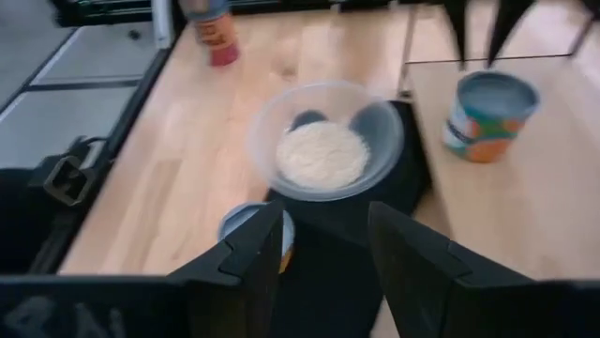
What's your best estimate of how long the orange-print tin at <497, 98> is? 8.3 centimetres end to end.
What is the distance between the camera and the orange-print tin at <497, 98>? Somewhere near 26.8 centimetres.
